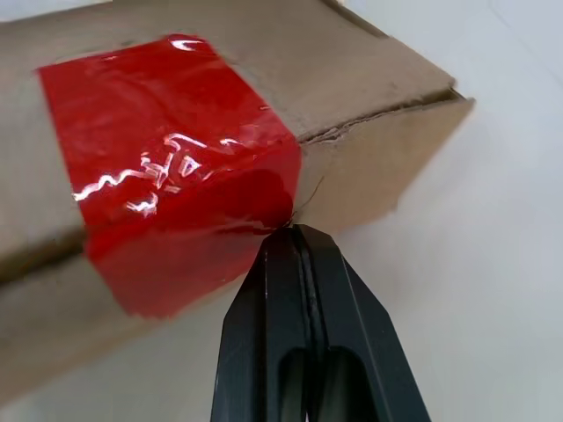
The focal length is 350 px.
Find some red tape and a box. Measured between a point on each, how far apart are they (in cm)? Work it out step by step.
Red tape: at (182, 163), depth ≈ 6.9 cm
Box: at (368, 109), depth ≈ 8.3 cm
Offset in the image plane ≈ 4.3 cm
Depth offset = 8.3 - 6.9 = 1.4 cm
Distance = √(offset in the image plane² + depth offset²) = √(4.3² + 1.4²) = 4.5 cm
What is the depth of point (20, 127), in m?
0.074
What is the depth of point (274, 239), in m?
0.081
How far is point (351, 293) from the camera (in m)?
0.066
